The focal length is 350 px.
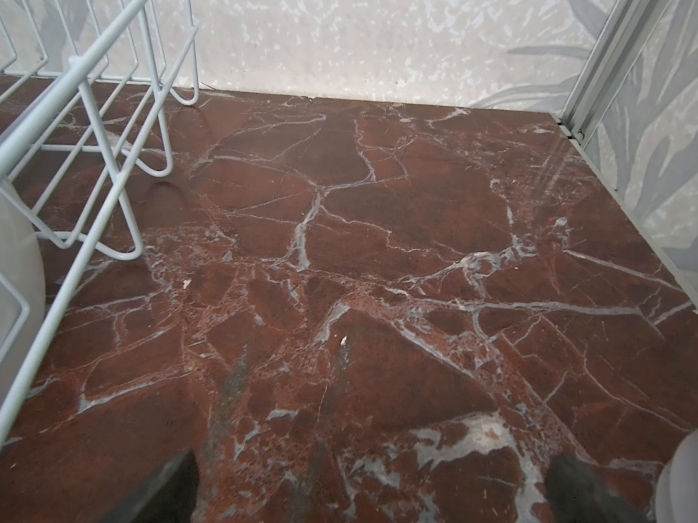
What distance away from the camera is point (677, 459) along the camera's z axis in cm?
14.8

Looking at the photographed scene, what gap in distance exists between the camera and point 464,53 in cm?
40.2

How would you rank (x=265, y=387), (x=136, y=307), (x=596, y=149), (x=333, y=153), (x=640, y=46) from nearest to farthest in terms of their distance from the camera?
(x=265, y=387) < (x=136, y=307) < (x=333, y=153) < (x=640, y=46) < (x=596, y=149)

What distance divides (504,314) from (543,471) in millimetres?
85

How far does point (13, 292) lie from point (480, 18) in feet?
1.46

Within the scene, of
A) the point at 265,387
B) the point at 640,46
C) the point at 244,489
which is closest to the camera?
the point at 244,489

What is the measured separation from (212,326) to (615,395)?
0.23 metres

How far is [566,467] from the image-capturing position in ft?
0.27

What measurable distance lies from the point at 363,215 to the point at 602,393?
18.5 cm

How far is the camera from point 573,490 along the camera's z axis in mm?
78

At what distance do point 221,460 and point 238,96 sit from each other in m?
0.33

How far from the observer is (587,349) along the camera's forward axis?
20.8 centimetres

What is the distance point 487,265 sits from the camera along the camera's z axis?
0.25 meters

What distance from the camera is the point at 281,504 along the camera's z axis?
0.15m

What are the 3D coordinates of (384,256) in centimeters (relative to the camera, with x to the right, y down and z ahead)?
(2.5, -0.3, 24.6)

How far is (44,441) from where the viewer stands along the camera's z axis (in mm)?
164

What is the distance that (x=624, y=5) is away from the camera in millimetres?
357

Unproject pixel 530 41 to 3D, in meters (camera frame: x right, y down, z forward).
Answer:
(0.205, -0.233, 0.393)

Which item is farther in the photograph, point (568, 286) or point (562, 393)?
point (568, 286)

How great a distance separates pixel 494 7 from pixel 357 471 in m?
0.43

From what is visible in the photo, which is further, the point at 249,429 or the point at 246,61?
the point at 246,61

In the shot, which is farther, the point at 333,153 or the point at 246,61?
the point at 246,61

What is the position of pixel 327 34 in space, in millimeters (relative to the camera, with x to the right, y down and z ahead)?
(-23, -230, 387)
